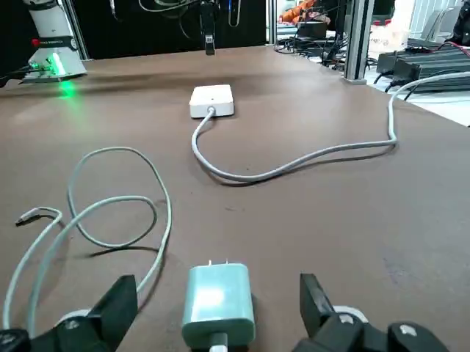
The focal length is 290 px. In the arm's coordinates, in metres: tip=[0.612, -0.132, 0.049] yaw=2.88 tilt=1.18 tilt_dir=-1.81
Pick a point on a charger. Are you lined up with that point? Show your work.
Charger: at (219, 305)
Where the gripper would land if lowered straight down: (223, 303)
Offset right in the image ~ -0.003 m
Offset up in the image ~ -0.001 m
Image right, in the arm's axes = (cos(yaw), sin(yaw)) = (cos(2.88), sin(2.88)) = (-0.966, 0.259)
Image up, in the arm's axes = (-sin(yaw), cos(yaw)) = (-0.259, -0.966)
Move = offset right * image right + offset up * image up = -0.003 * (-0.966, 0.259) + (-0.001) * (-0.259, -0.966) = (0.003, 0.000) m
Goal = tip + move = (0.612, -0.132) + (0.003, 0.000) = (0.615, -0.132) m
Length of the move = sqrt(0.003**2 + 0.000**2) = 0.003 m
Lined up (within 0.02 m)? 0.003 < 0.02, so yes
